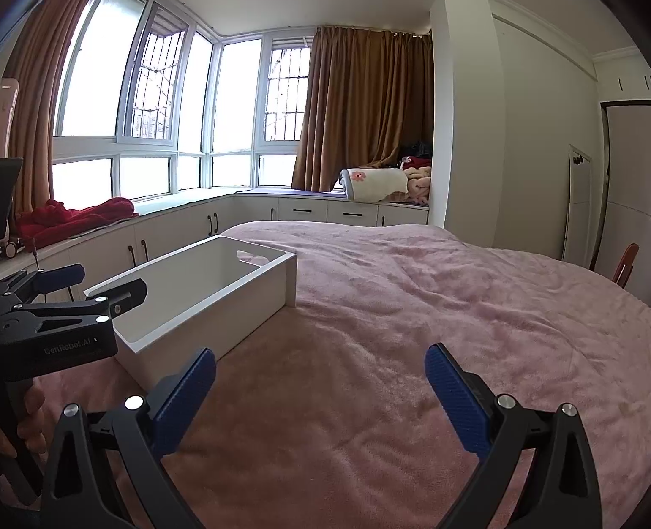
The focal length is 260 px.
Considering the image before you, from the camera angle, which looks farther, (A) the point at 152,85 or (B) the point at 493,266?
(A) the point at 152,85

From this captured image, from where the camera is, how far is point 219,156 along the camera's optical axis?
7.762ft

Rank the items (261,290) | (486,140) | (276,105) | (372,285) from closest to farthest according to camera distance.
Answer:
1. (261,290)
2. (372,285)
3. (486,140)
4. (276,105)

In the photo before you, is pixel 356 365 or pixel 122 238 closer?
pixel 356 365

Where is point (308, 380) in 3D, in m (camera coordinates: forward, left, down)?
(0.290, 0.020, 0.138)

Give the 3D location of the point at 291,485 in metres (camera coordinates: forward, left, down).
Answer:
(0.159, 0.028, 0.187)

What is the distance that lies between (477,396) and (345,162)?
2.307 meters

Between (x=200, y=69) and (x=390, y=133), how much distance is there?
199.7 cm

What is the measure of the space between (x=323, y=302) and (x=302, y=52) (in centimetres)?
284.4

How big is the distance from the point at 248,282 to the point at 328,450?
0.216m

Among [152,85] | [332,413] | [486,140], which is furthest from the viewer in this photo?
[152,85]

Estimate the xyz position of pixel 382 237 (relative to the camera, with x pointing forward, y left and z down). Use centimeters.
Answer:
(81.1, -18.1, -8.7)

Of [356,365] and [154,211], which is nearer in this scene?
[356,365]

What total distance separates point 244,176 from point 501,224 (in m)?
2.312

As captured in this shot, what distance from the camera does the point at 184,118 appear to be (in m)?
1.858

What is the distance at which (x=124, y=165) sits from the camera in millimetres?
1303

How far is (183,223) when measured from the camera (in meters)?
1.223

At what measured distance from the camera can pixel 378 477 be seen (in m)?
0.170

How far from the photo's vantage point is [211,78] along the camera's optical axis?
201.4 centimetres

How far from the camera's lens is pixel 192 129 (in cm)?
203.5

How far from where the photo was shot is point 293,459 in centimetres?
18.6

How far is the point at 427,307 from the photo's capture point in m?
0.457

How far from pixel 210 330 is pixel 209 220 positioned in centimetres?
140.6
